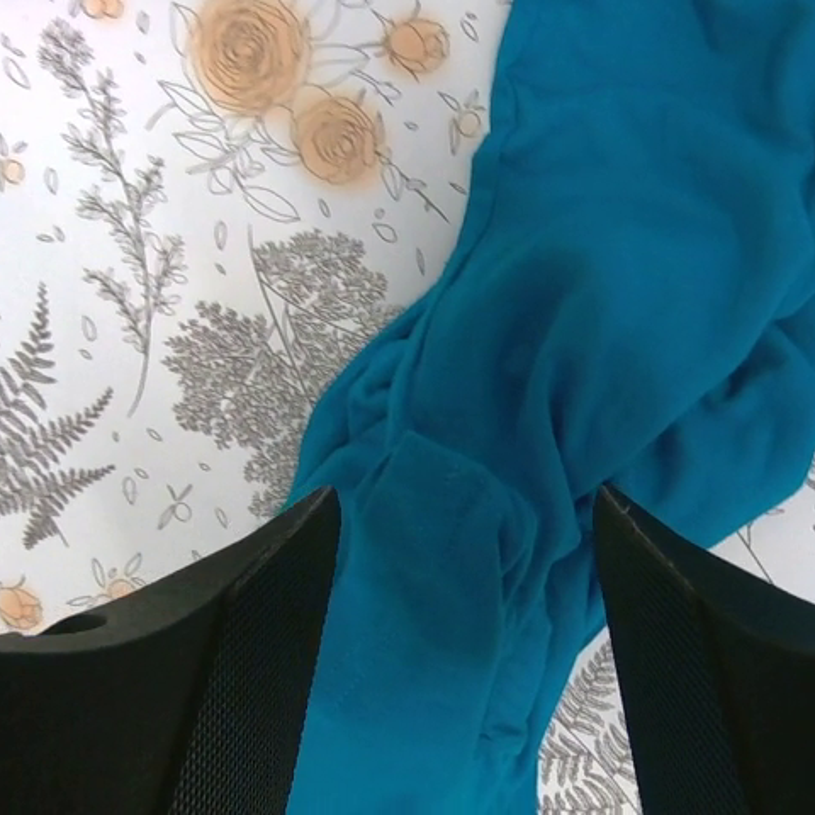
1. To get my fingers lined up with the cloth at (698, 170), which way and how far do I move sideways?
6.5 cm to the right
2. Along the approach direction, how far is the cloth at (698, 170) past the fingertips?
9.2 cm
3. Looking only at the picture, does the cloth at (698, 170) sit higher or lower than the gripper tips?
higher
